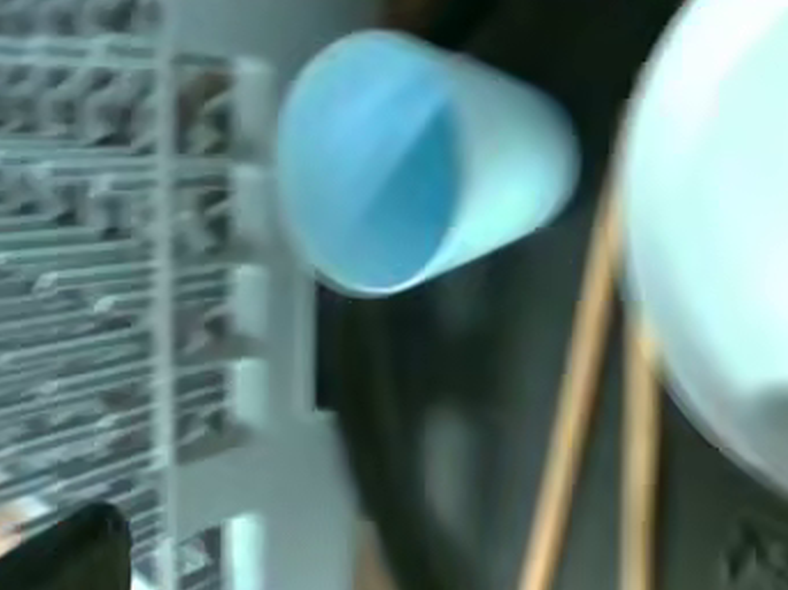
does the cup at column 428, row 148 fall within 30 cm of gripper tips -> yes
